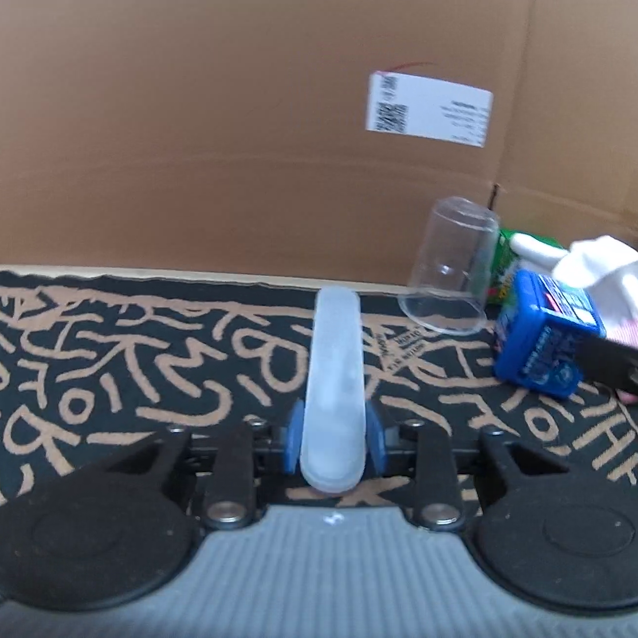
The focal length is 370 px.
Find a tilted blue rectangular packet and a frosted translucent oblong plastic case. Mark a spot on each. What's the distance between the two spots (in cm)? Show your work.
Tilted blue rectangular packet: at (545, 339), depth ≈ 17.8 cm
Frosted translucent oblong plastic case: at (334, 388), depth ≈ 14.7 cm
Offset in the image plane ≈ 11.8 cm
Depth offset = 17.8 - 14.7 = 3.1 cm
Total distance = √(offset in the image plane² + depth offset²) = √(11.8² + 3.1²) = 12.2 cm
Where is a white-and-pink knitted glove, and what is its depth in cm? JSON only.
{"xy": [626, 285], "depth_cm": 18.8}
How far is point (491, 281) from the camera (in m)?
0.26
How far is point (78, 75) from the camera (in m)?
0.16
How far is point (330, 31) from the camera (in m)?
0.17
